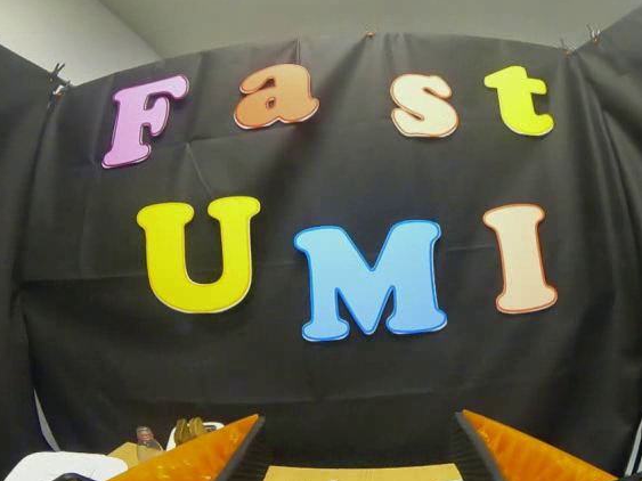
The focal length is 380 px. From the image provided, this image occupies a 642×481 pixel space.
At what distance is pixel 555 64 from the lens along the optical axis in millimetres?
998

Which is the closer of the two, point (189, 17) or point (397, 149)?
point (397, 149)

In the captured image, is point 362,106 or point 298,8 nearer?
point 362,106

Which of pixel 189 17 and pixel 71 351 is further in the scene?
pixel 189 17

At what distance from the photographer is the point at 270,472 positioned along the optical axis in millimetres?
689

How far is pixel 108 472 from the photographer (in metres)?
0.42

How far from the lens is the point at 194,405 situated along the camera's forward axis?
2.727 ft

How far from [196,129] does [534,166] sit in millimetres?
975

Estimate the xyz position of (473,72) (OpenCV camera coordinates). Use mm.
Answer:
(471, -629, 999)

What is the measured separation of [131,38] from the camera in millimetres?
1783

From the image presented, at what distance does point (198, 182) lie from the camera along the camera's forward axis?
37.66 inches

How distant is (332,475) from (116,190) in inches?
40.62

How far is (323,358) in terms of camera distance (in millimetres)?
838

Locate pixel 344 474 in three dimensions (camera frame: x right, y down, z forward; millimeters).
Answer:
(39, 591, 666)

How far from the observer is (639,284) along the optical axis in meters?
0.72

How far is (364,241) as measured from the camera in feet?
2.90

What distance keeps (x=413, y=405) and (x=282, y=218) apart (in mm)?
616

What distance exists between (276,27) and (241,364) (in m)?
1.93

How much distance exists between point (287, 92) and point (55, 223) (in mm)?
846

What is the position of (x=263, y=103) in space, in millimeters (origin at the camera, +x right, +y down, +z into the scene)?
(-173, -454, 998)

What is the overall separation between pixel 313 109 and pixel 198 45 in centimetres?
155.5
